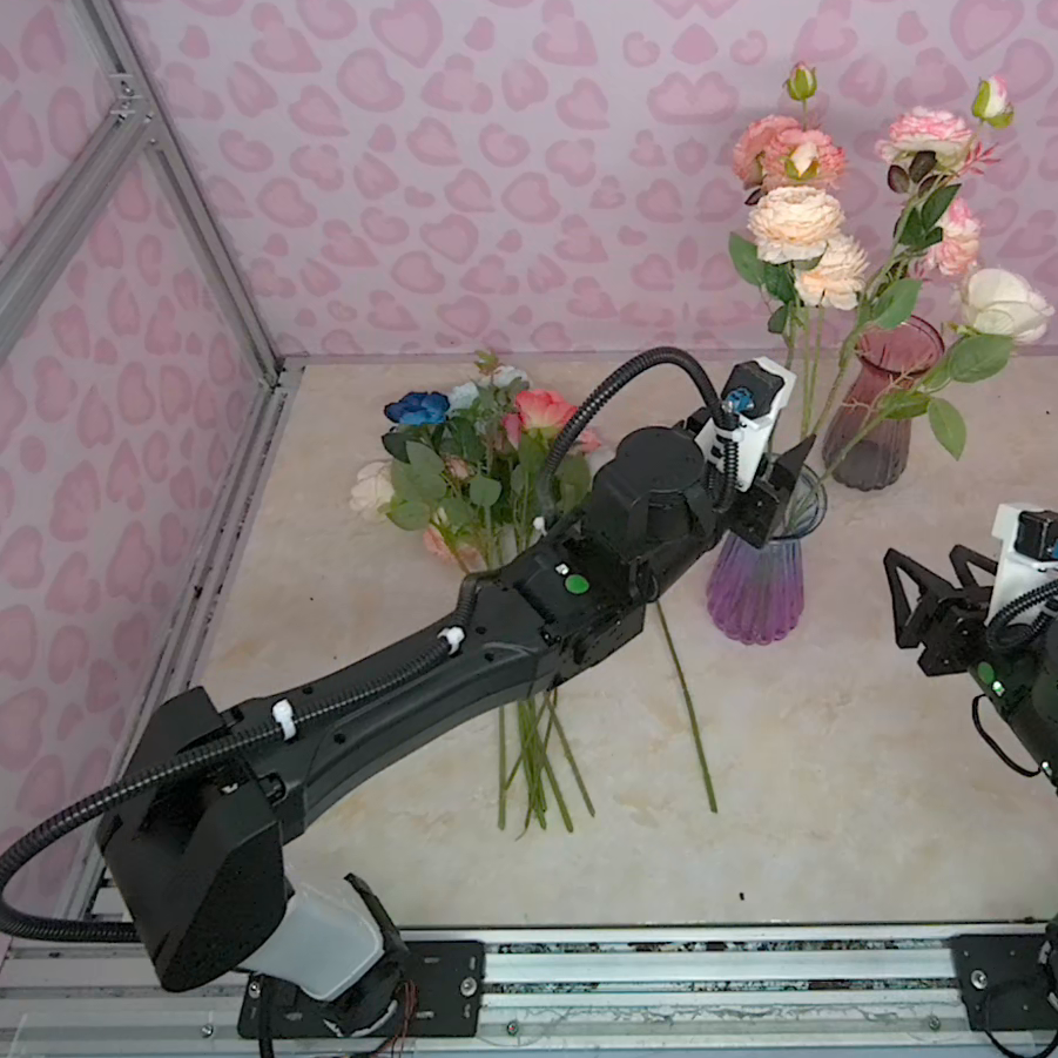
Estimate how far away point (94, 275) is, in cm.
90.2
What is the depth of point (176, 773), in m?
0.41
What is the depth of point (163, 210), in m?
1.03
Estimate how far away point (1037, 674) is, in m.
0.57
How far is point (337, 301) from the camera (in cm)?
120.0
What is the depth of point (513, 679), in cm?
52.6
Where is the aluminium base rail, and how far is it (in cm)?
(604, 990), 76.2 cm
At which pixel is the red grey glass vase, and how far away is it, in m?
(866, 447), 1.040 m
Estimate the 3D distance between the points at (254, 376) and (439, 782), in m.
0.67
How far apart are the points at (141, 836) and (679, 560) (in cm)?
34.2
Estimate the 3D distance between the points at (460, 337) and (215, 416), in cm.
33.6
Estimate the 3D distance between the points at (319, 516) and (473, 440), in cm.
20.8
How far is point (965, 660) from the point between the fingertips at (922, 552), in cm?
10.7
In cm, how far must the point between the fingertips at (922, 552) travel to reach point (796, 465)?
16.9
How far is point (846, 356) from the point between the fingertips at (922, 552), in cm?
18.0
